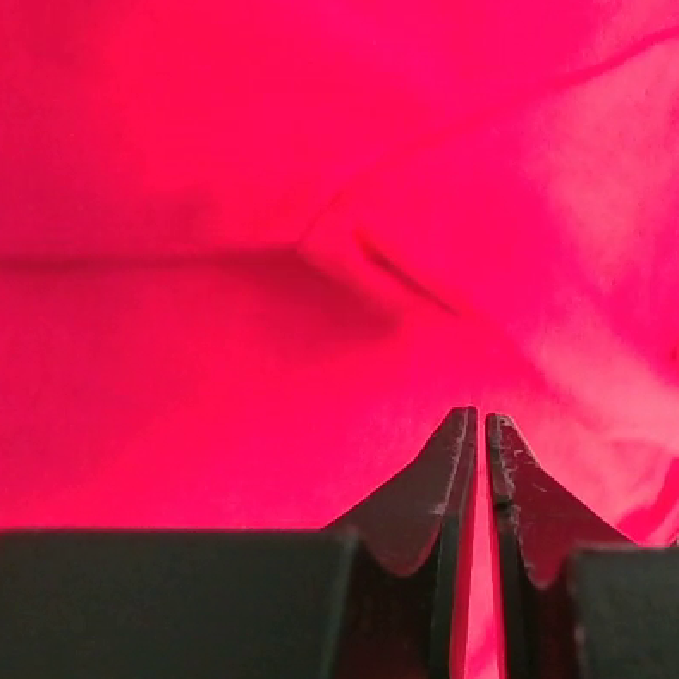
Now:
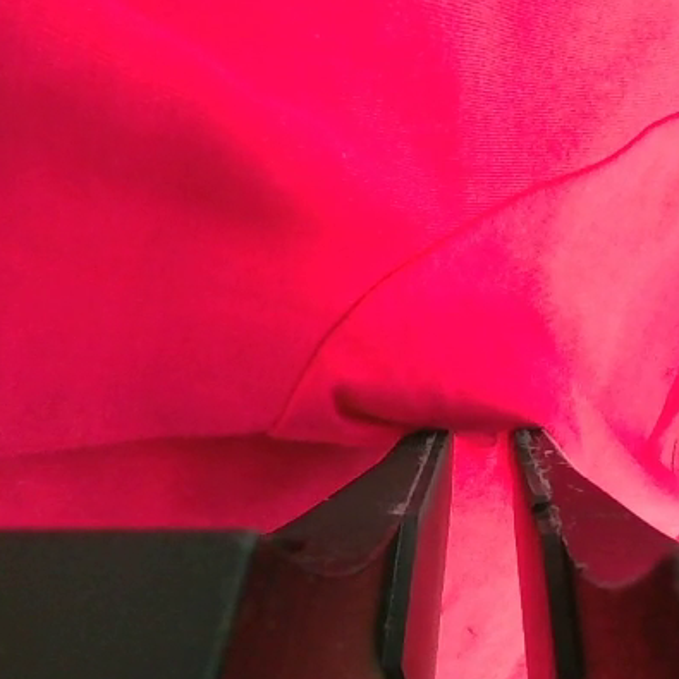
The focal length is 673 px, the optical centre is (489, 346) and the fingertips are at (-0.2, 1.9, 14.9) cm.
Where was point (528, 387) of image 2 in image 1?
[544, 269]
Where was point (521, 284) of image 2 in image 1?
[530, 176]
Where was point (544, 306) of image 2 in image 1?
[554, 200]
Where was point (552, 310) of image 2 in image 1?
[563, 204]
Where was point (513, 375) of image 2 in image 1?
[529, 256]
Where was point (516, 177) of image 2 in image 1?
[523, 76]
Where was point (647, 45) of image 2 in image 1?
out of view
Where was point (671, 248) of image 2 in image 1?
out of view
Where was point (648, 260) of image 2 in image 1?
[658, 167]
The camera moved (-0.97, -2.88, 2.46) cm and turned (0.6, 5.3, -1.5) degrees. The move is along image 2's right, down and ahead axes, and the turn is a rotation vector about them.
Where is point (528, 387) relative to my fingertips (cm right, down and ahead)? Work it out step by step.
Match in image 1: (544, 269)
Lens distortion: small
Corrected for the turn = (544, 269) rotated by (-0.6, -5.3, 1.5) degrees = (483, 277)
Shift in y = 277 − 387 = -110 px
Pixels from centre = 277 − 346 = -69 px
Depth = (focal length × move down − pixels from centre × move ahead) / shift = (673 × (-2.88) − (-69) × 2.46) / (-110) = (-1938.24 − (-169.74)) / (-110) = -1768.5 / (-110) = 16.1 cm
Right of the camera = (x − centre x) × depth / focal length = (528 − 489) × 16.1 / 673 = 0.9 cm
Down from the camera = (y − centre y) × depth / focal length = (387 − 346) × 16.1 / 673 = 1.0 cm
Offset = (right, down, depth) − fingertips = (0.9, 1.0, 16.1) − (-0.2, 1.9, 14.9) = (1.1, -0.9, 1.2) cm
Is that point where the fingertips would close? maybe
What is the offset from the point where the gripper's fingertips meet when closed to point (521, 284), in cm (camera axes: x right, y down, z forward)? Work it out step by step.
Match in image 1: (530, 176)
Lens distortion: small
Corrected for the turn = (530, 176) rotated by (-0.6, -5.3, 1.5) degrees = (472, 184)
Shift in y = 184 − 284 = -100 px
Pixels from centre = 184 − 346 = -162 px
Depth = (focal length × move down − pixels from centre × move ahead) / shift = (673 × (-2.88) − (-162) × 2.46) / (-100) = (-1938.24 − (-398.52)) / (-100) = -1539.72 / (-100) = 15.4 cm
Right of the camera = (x − centre x) × depth / focal length = (521 − 489) × 15.4 / 673 = 0.7 cm
Down from the camera = (y − centre y) × depth / focal length = (284 − 346) × 15.4 / 673 = -1.4 cm
Offset = (right, down, depth) − fingertips = (0.7, -1.4, 15.4) − (-0.2, 1.9, 14.9) = (0.9, -3.3, 0.5) cm
Is that point where the fingertips would close? no
